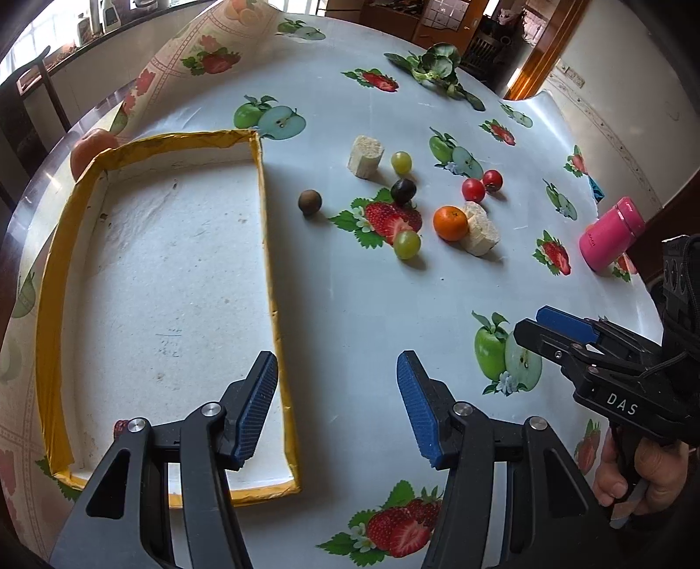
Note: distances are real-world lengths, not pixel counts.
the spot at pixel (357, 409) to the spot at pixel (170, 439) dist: 131 mm
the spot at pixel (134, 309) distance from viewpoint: 167 mm
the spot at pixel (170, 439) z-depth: 64 mm
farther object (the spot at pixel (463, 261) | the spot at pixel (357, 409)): the spot at pixel (463, 261)
